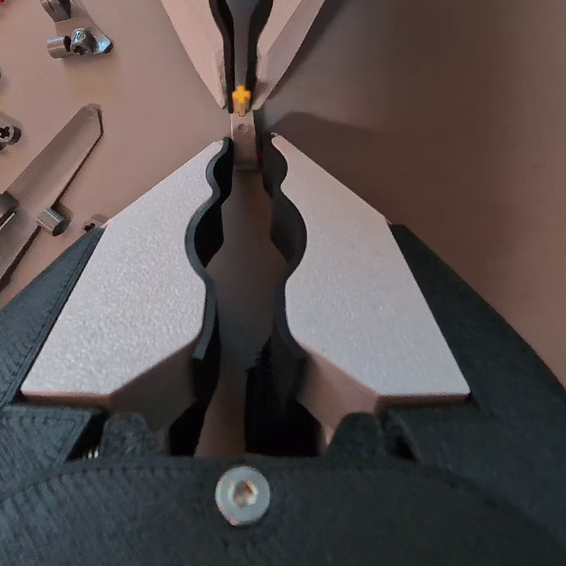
- How far back is the surface at (65, 202) relative to the surface at (130, 267), as seen by the camera? Don't use digits.
- Three inches
- Estimate the distance between the camera and the surface at (83, 85). Don't use digits.
- Six inches
- The surface at (116, 335) or the surface at (4, 3), farther from camera?
- The surface at (4, 3)
- The surface at (48, 362) is how far from the camera? Don't use digits.
- Three inches
- Give the depth of the surface at (322, 210) relative to the camera. Don't use digits.
- Four inches
- Estimate the real-world distance between the surface at (116, 335) and the surface at (65, 202). Don't use digits.
- Four inches
- Estimate the real-world distance between the surface at (83, 85) and the surface at (322, 210). Don't use digits.
- Four inches
